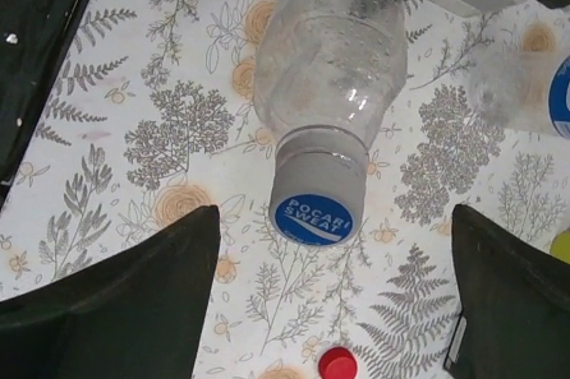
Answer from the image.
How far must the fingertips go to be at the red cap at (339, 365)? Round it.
31 centimetres.

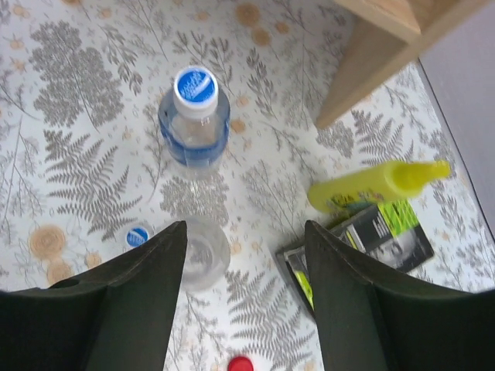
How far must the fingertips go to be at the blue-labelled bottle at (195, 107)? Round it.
9 centimetres.

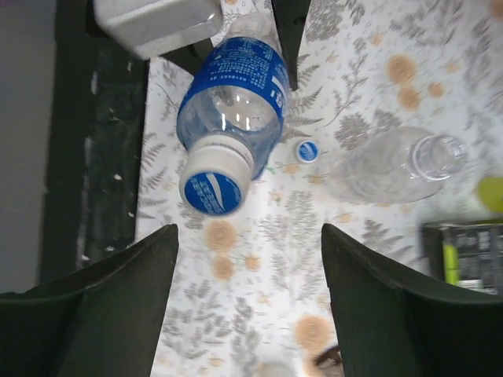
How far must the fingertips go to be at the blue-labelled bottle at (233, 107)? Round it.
6 centimetres.

